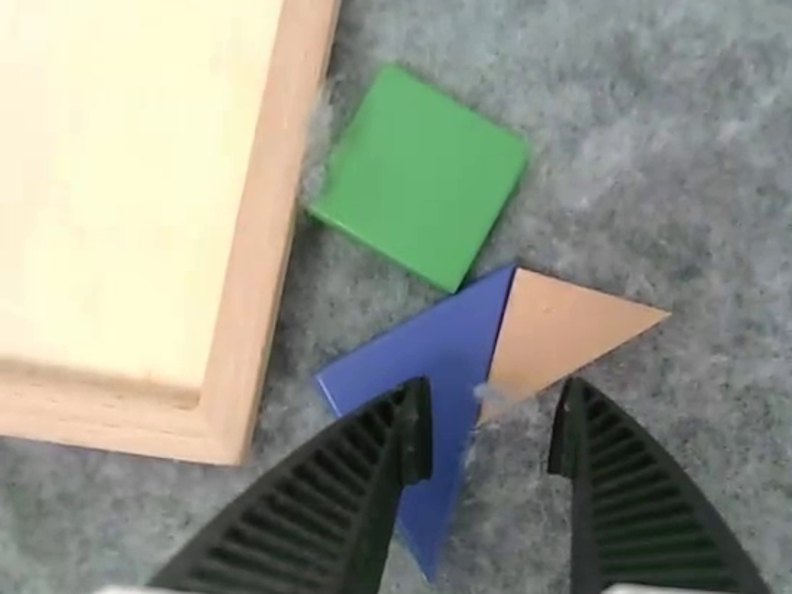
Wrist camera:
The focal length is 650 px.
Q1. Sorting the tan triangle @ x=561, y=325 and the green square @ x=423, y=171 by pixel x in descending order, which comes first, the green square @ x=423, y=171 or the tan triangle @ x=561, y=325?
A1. the tan triangle

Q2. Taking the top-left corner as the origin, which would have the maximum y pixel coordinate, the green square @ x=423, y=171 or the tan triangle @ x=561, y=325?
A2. the tan triangle

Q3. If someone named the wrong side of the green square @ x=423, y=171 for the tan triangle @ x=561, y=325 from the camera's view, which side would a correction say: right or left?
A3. right

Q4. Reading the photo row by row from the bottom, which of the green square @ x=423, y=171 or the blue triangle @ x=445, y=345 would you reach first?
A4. the blue triangle

